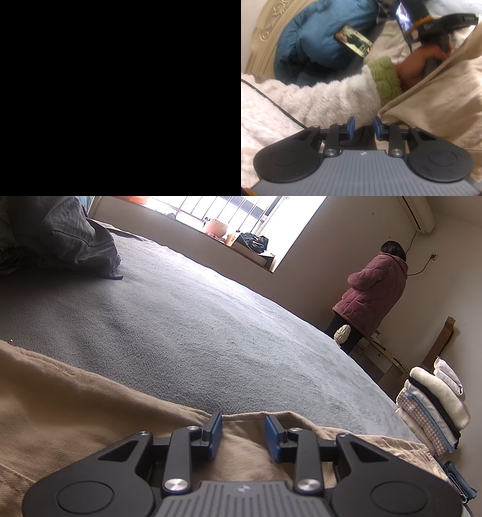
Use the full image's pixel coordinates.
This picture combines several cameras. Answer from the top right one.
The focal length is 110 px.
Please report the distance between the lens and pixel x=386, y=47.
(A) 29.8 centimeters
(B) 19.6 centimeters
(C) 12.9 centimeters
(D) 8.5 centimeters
A
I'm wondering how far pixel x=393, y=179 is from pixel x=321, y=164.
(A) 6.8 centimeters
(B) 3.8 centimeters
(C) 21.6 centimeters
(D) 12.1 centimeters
B
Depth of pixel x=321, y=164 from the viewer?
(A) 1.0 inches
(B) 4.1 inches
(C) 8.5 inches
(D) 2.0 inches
D
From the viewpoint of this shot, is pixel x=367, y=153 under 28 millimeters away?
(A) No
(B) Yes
A
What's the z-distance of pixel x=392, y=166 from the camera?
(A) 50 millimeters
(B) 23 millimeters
A
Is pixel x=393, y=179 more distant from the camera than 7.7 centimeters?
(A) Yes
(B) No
B
